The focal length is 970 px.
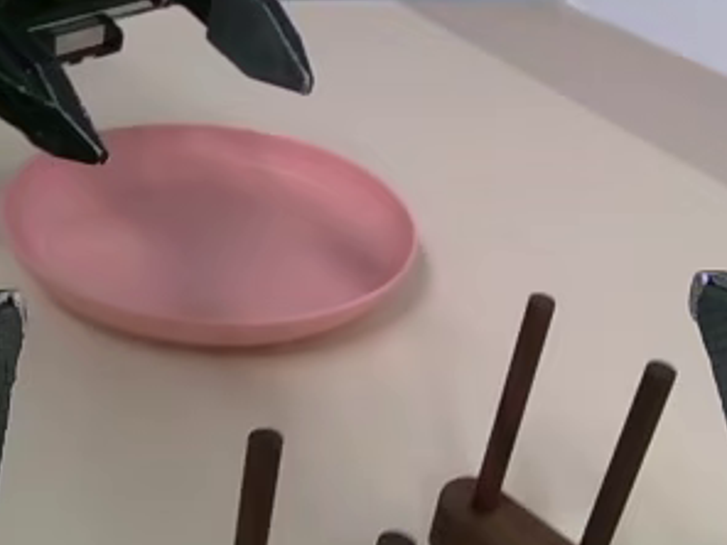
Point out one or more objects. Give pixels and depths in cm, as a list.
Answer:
- pink plate (219, 241): 44.4 cm

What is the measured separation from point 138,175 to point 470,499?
256 mm

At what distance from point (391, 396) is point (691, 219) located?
26.6cm

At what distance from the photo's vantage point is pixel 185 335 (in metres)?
0.358

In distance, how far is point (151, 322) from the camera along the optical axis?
1.166ft

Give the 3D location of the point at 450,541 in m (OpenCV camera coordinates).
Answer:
(0.026, 0.081, 0.299)

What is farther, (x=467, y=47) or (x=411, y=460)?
(x=467, y=47)

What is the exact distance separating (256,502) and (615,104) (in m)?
0.565

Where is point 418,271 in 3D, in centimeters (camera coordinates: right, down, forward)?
(2.5, -0.1, 46.1)

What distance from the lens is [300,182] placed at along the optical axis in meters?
0.493

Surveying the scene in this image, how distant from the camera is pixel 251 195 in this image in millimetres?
485

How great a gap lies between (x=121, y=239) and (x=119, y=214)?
0.076 feet

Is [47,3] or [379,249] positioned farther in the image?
[379,249]

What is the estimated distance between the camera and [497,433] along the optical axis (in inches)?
11.39

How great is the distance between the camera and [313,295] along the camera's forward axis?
41.4 centimetres

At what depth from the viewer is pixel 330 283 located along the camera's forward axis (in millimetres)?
423

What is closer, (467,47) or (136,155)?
(136,155)

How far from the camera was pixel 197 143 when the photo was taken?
0.497 meters
